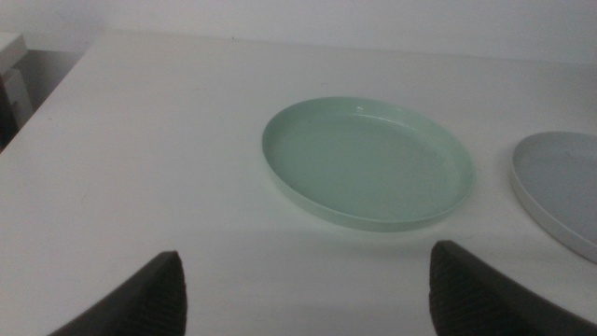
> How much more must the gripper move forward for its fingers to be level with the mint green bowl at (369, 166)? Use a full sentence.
For the fingertips to be even with the mint green bowl at (369, 166), the arm must advance 24.9 centimetres.
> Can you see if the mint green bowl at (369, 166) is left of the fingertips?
No
